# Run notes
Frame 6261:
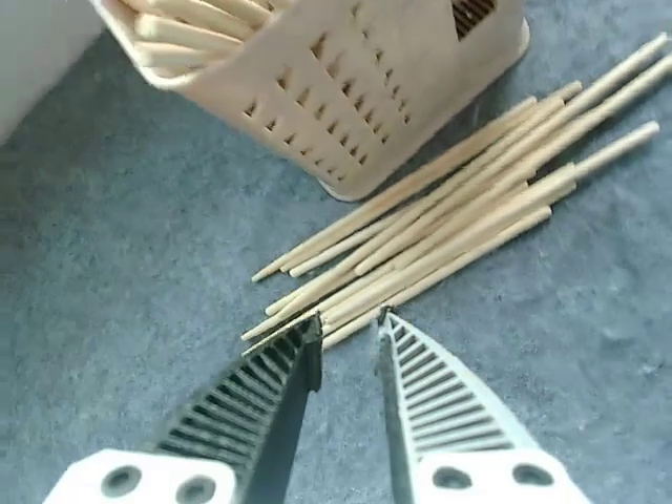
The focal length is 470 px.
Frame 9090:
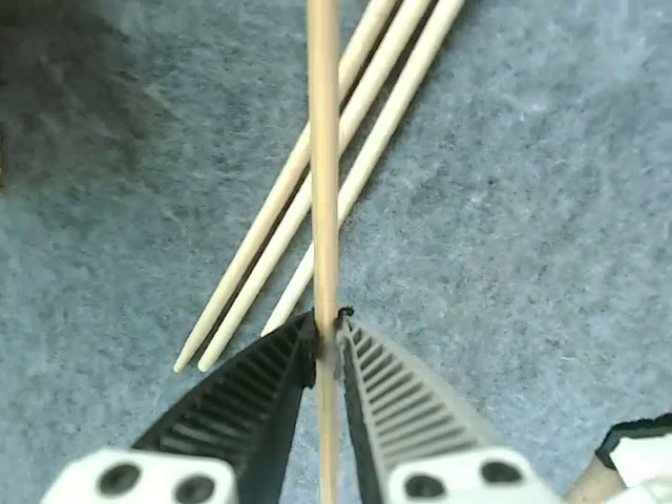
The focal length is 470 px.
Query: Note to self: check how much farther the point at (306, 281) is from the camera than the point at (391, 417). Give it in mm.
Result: 77 mm farther.
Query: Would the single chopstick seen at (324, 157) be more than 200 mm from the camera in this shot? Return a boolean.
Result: false
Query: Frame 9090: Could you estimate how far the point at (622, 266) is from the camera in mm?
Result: Somewhere near 155 mm.
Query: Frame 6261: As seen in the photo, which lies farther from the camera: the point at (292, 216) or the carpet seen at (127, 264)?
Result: My answer is the carpet seen at (127, 264).
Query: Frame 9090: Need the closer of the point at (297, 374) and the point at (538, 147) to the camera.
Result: The closer one is the point at (297, 374).
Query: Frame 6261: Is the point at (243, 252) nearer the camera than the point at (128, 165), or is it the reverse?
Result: The closer one is the point at (243, 252).
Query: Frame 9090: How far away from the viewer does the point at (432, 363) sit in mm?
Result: The camera is 177 mm from the point at (432, 363).
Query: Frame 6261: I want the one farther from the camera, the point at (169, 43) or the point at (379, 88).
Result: That's the point at (379, 88).
